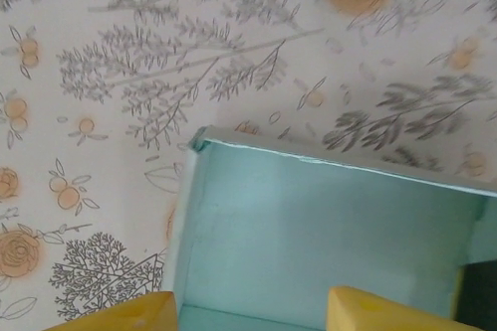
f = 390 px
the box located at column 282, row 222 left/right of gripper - right
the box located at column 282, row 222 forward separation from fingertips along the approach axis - 11 centimetres
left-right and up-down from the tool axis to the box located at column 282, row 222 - 2 centimetres to the right, then 5 centimetres down
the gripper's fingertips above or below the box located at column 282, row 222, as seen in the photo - below
